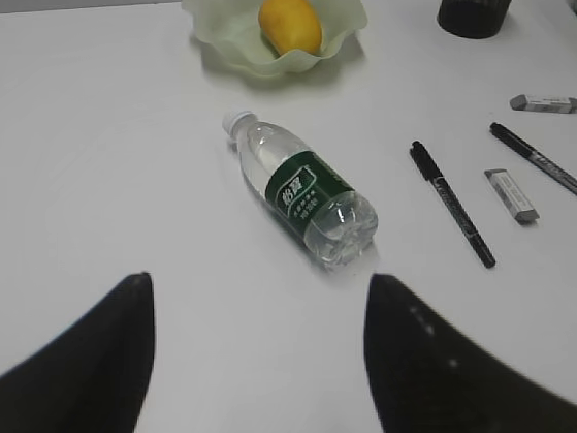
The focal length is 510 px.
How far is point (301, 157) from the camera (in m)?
0.416
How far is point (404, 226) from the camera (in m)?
0.433
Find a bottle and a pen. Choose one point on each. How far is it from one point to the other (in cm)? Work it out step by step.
Bottle: at (334, 221), depth ≈ 38.1 cm
Pen: at (430, 173), depth ≈ 46.7 cm
Gap across the image ≈ 10.9 cm
Depth gap = 46.7 - 38.1 = 8.6 cm
Straight-line distance = sqrt(gap across the image^2 + depth gap^2) = sqrt(10.9^2 + 8.6^2) = 13.9 cm
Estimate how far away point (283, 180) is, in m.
0.409
